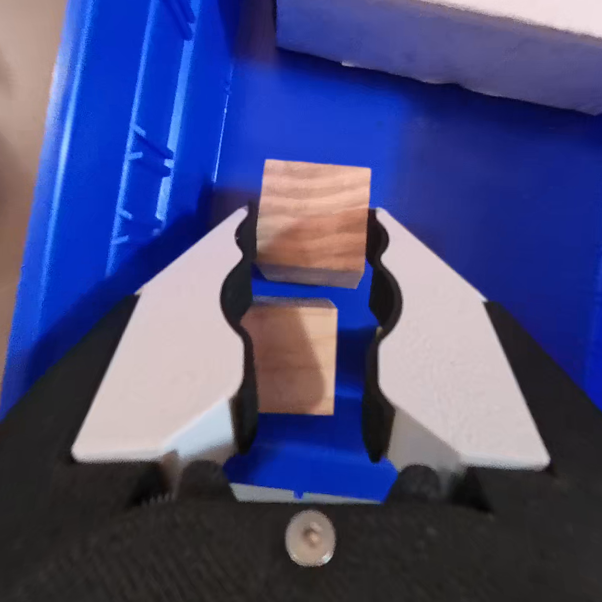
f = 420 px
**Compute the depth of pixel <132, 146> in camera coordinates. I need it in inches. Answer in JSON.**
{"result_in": 4.4}

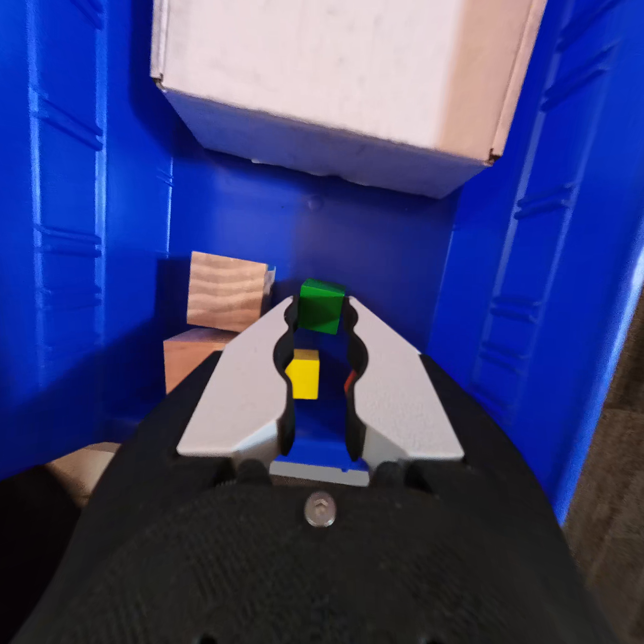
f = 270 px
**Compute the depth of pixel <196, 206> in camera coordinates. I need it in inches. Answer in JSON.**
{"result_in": 6.8}

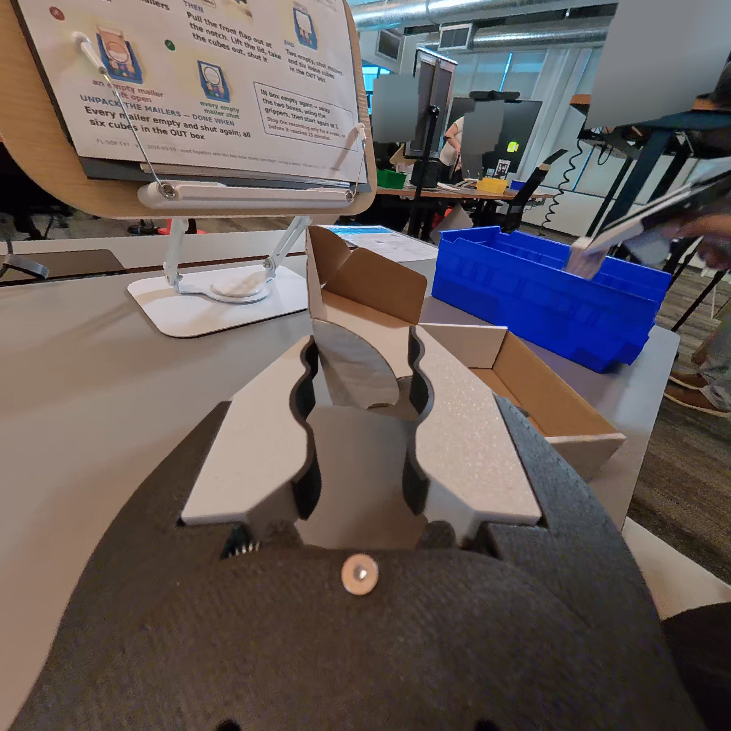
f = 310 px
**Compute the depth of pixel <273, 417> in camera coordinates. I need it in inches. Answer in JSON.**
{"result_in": 3.4}

